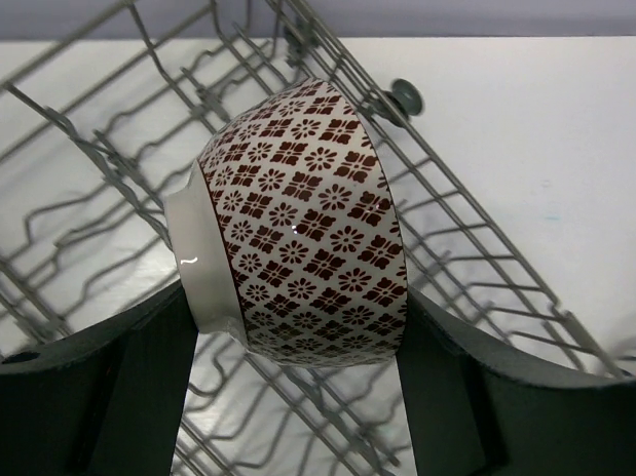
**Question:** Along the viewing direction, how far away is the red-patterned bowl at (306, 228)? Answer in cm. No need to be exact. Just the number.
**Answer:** 11

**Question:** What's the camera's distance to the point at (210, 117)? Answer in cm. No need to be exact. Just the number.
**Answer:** 33

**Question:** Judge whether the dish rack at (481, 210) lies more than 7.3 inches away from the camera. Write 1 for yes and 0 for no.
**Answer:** 1

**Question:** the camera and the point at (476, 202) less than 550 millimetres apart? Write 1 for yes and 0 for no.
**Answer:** 1

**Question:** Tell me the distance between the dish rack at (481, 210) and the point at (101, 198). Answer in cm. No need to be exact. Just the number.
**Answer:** 28

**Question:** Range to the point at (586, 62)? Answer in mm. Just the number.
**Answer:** 403

